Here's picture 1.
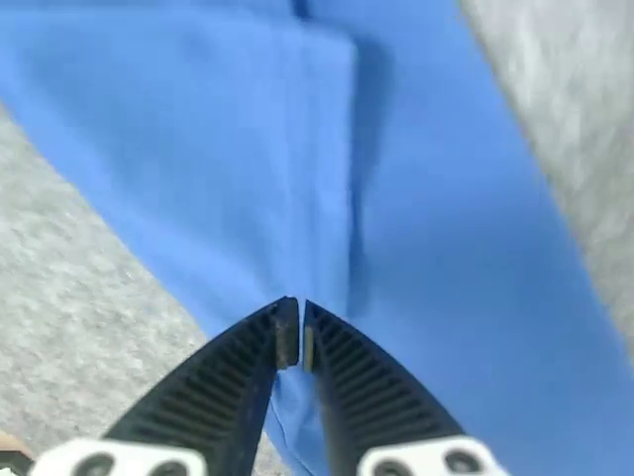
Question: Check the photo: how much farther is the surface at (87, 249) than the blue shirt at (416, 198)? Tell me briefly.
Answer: Approximately 22 mm.

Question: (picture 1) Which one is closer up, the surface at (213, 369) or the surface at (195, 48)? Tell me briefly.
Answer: Closer: the surface at (213, 369)

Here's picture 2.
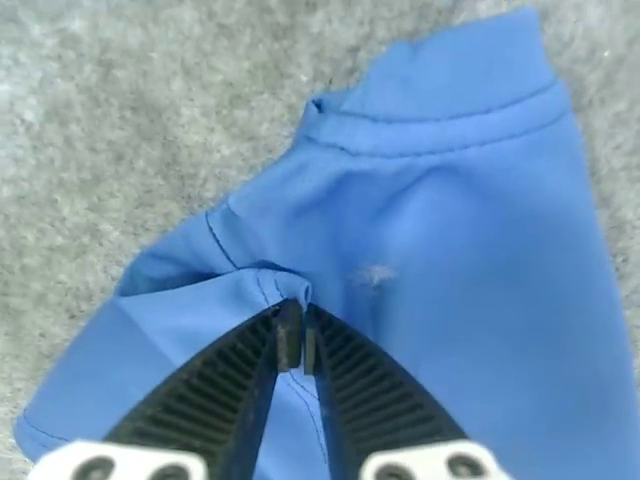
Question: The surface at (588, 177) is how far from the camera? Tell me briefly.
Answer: About 127 mm.

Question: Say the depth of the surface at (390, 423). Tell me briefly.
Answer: Looks like 86 mm.

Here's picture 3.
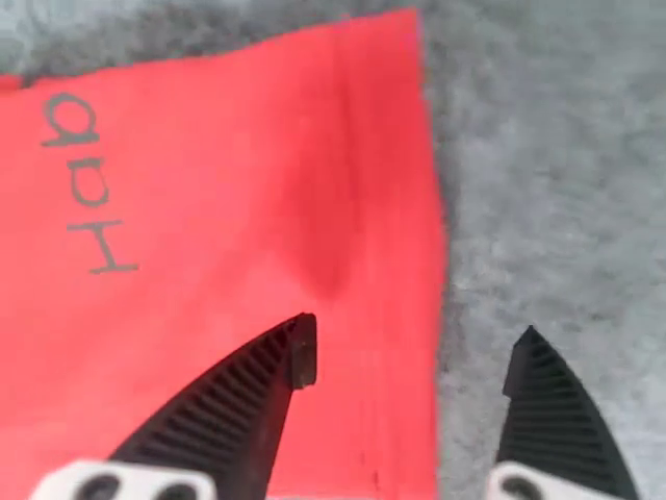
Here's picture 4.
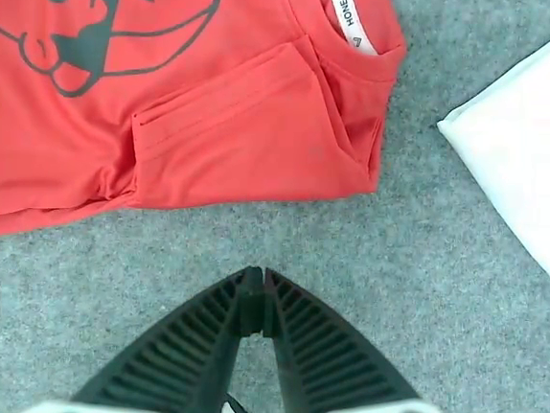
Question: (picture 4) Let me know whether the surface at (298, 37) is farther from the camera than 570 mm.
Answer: no

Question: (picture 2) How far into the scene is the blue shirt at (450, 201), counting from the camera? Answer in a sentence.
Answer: I'd estimate 121 mm.

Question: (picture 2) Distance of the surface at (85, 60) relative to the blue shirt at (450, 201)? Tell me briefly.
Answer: About 103 mm.

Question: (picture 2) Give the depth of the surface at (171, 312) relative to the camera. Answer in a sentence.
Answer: The surface at (171, 312) sits about 141 mm away.

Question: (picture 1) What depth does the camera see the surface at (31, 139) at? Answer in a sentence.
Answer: Its depth is about 149 mm.

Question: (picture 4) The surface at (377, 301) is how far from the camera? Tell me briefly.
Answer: Roughly 261 mm from the viewpoint.

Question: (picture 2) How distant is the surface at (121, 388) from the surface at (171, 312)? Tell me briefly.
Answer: Estimated: 39 mm.

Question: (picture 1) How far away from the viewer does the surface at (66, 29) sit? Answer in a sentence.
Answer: It's roughly 134 mm from the lens.

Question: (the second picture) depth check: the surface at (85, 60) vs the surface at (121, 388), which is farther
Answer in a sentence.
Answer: The surface at (121, 388) is the more distant one.

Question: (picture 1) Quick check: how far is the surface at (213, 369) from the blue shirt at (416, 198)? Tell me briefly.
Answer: Around 83 mm, point to point.

